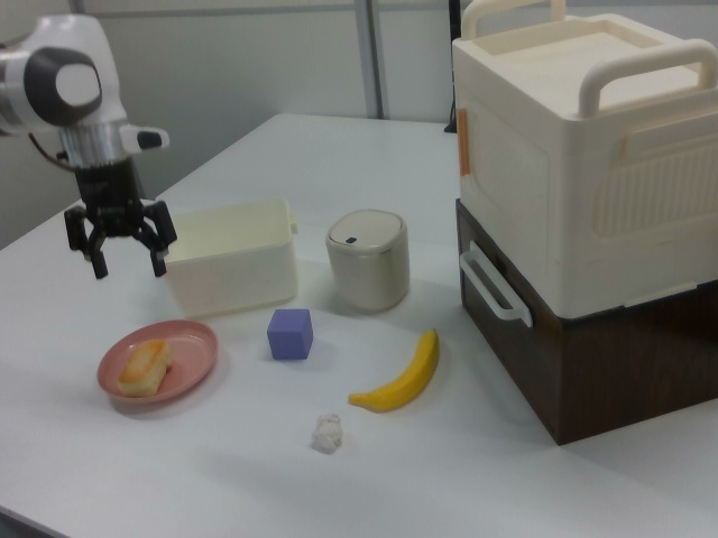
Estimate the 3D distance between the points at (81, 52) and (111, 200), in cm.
18.7
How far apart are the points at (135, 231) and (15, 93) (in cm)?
23.6
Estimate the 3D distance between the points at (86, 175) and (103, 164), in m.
0.03
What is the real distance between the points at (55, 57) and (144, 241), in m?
0.26
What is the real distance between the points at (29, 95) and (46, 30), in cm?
10.5
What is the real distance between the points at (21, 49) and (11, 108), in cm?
6.8
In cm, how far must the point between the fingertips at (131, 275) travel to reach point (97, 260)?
5.2
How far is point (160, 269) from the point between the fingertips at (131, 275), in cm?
5.3
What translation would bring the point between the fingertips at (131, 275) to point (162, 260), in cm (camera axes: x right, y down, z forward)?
5.1, -2.0, -2.6
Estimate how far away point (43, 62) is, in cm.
75.4
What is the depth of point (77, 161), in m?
0.87
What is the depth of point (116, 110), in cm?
87.5
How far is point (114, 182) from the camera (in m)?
0.89
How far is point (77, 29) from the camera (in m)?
0.82
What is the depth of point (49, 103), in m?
0.76
